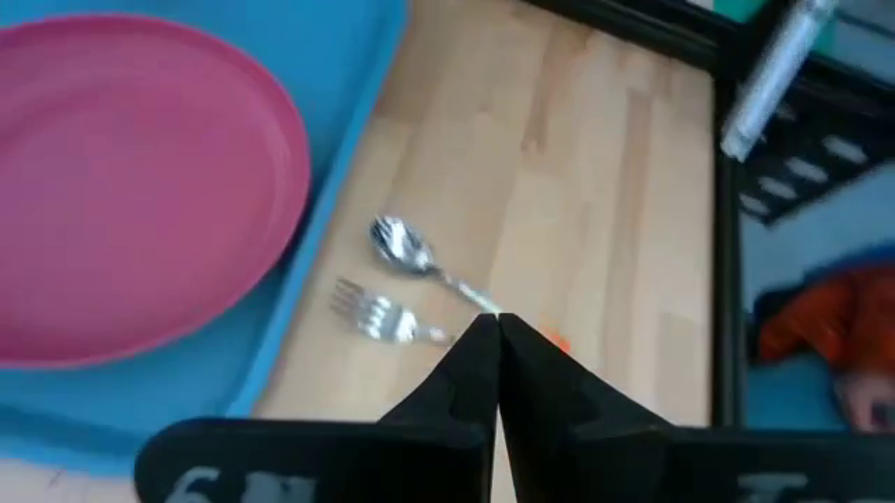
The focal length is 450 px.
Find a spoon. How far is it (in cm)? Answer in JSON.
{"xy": [402, 246], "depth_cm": 33.8}
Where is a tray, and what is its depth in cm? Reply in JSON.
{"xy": [79, 414], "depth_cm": 26.1}
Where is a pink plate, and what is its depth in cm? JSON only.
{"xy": [157, 162], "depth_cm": 33.1}
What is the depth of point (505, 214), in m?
0.384
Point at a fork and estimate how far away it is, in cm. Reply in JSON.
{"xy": [378, 315], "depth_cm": 32.6}
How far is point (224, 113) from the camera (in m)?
0.355
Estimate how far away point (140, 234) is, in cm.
30.8
